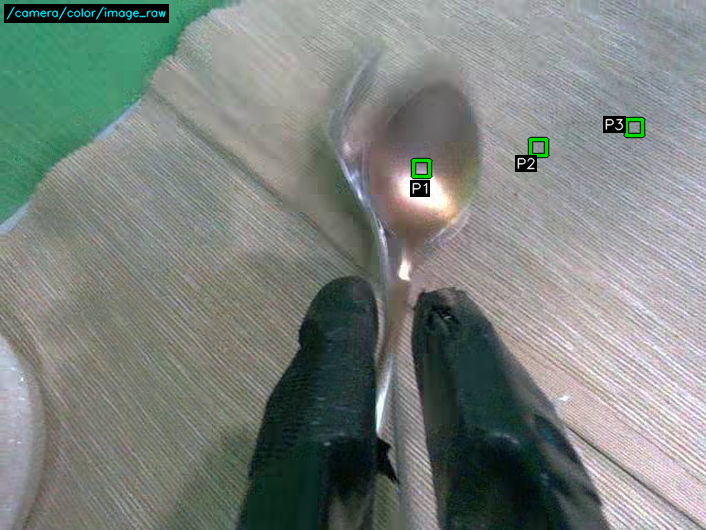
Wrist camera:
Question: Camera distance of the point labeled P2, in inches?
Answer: 6.4

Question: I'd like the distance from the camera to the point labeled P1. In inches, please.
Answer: 5.3

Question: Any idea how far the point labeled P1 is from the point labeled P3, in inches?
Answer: 3.6

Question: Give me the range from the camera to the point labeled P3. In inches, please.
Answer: 6.5

